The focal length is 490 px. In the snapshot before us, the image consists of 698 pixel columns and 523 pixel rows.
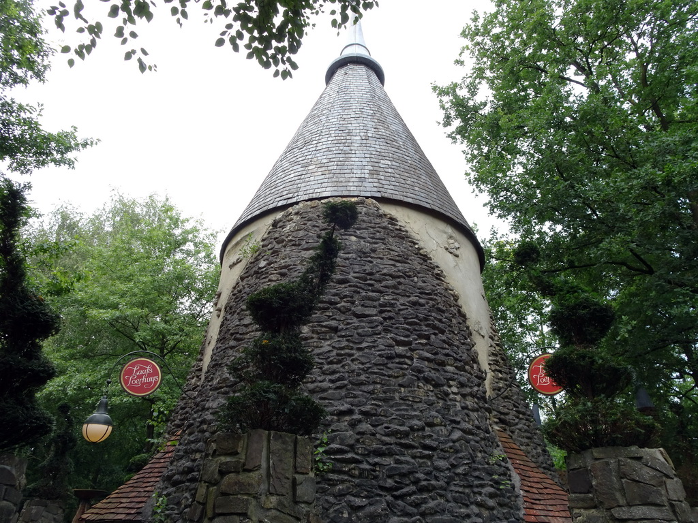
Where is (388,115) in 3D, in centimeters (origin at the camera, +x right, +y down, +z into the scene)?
(83, -308, 1040)

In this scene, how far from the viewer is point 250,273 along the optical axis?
767 cm

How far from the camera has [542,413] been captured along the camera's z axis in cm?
2103

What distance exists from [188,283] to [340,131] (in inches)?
383

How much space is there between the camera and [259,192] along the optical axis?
9.23 metres

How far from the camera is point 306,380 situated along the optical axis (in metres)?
6.04

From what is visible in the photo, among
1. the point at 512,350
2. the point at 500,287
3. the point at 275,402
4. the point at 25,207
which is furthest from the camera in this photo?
the point at 512,350

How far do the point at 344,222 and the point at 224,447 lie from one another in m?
3.16

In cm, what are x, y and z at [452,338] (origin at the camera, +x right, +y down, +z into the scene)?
(144, 107, 688)

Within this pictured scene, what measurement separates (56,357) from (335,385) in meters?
11.6

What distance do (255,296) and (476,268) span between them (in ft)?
17.2

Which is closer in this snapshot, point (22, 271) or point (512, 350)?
point (22, 271)

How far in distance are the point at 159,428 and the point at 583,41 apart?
551 inches

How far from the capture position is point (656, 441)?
5.00 metres

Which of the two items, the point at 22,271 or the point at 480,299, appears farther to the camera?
the point at 480,299

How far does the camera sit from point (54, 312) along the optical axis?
5.97 meters

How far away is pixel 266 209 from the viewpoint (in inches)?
328

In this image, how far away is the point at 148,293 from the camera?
15.4 metres

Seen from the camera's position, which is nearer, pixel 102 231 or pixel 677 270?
pixel 677 270

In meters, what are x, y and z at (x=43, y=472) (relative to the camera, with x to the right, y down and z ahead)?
(-5.75, 3.99, 9.30)

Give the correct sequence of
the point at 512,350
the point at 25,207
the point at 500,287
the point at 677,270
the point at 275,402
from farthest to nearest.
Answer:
the point at 512,350, the point at 500,287, the point at 677,270, the point at 25,207, the point at 275,402

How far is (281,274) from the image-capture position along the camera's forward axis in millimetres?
7176

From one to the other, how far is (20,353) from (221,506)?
3.49m
